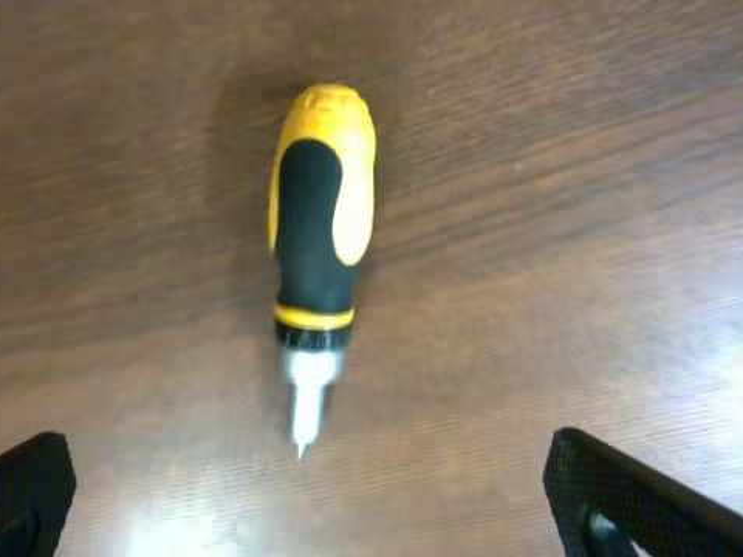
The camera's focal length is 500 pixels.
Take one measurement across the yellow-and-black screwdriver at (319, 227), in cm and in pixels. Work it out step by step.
Actual size ≈ 11.3 cm
Endpoints: (310, 445), (326, 85)
Apparent size = √((326 − 310)² + (445 − 85)²) = 360 px
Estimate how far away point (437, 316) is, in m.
0.17
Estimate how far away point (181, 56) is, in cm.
15.8
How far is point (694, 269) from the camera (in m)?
0.16
